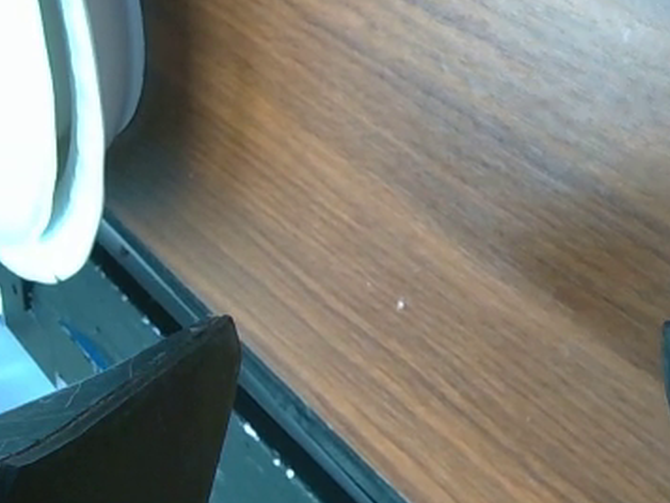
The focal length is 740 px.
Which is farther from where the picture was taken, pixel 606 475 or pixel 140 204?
pixel 140 204

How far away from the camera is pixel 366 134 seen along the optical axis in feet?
0.640

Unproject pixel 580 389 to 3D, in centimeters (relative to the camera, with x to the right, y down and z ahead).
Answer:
(5.7, 3.2, 16.7)

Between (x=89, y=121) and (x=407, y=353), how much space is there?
11.2 centimetres

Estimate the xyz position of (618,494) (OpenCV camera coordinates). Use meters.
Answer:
(0.067, 0.058, 0.168)

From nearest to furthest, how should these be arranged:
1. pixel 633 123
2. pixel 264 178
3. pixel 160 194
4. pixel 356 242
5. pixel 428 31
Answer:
pixel 633 123
pixel 428 31
pixel 356 242
pixel 264 178
pixel 160 194

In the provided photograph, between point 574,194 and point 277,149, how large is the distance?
0.103 meters

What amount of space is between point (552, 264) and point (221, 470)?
0.218 meters

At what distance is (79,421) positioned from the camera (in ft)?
0.321

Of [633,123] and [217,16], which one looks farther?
[217,16]

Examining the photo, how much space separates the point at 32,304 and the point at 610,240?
1.240ft

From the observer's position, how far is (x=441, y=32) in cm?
16.4

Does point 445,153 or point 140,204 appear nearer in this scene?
point 445,153

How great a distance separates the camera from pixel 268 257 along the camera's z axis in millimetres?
253

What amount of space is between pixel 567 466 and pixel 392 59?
0.358 feet

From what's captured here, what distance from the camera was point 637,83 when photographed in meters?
0.132

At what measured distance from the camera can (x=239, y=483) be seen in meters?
0.324

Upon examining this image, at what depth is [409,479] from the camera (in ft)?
0.765

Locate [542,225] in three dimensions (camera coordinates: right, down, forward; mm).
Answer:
(46, -6, 160)

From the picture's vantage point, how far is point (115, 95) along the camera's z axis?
25.6cm

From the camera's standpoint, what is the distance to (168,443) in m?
0.121

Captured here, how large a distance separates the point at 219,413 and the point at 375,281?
7.9cm

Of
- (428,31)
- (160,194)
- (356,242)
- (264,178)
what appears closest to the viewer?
(428,31)
